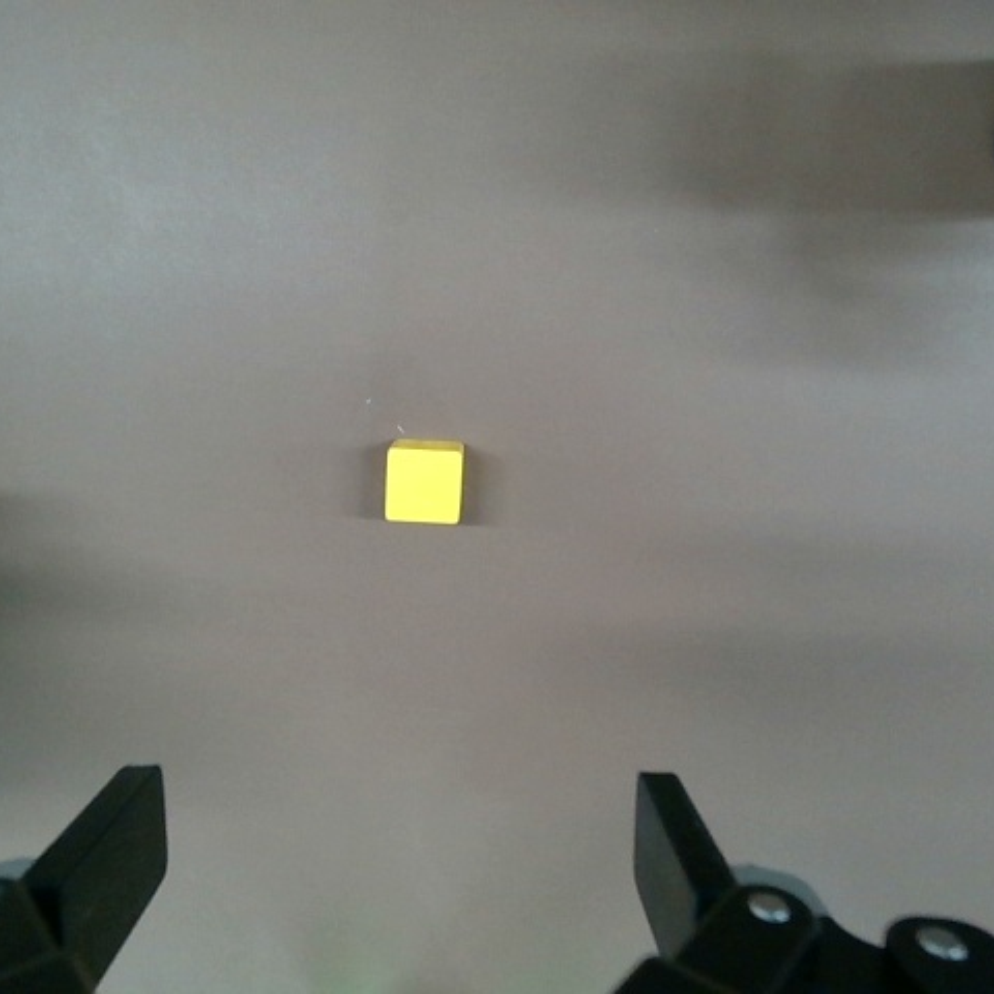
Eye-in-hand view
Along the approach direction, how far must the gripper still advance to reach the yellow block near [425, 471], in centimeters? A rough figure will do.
37 centimeters
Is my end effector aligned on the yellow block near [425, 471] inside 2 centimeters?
no
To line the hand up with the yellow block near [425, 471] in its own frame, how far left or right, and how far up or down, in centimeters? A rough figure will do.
left: 1 centimeter; up: 4 centimeters
